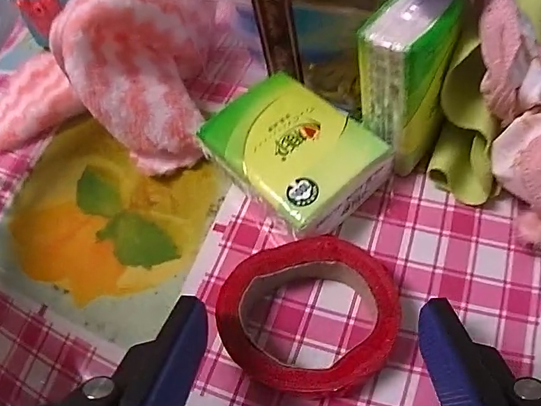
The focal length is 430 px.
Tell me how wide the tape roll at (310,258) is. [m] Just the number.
0.057
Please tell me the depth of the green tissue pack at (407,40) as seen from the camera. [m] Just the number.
0.123
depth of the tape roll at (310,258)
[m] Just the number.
0.140
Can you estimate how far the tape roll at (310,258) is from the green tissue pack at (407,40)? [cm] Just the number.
7.6
